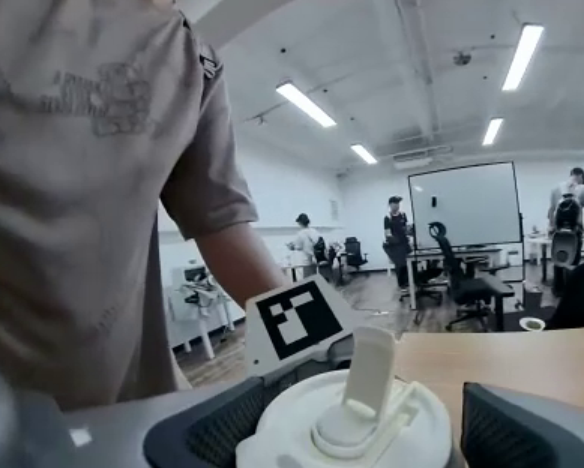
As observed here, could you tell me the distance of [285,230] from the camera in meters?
4.87

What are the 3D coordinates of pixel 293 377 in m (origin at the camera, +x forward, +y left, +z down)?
(0.143, 0.004, 0.100)

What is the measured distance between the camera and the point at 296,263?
13.183 feet

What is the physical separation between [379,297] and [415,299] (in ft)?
3.09

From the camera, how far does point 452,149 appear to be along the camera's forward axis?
14.796 ft

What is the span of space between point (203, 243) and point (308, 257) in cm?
361.1

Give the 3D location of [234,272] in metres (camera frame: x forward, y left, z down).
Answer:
(0.331, 0.082, 0.053)

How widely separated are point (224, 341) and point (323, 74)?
3942 mm

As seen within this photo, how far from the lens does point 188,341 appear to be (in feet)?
9.39

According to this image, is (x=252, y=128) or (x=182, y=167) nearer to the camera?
(x=182, y=167)

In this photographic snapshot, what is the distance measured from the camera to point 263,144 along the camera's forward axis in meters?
4.66

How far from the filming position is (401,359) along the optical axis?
387 mm

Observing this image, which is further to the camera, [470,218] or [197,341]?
[197,341]

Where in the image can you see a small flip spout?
(365, 359)

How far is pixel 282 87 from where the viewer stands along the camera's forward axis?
252.6 cm

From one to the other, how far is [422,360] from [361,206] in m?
6.04

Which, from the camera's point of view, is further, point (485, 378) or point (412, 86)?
point (412, 86)

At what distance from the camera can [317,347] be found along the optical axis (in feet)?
0.48
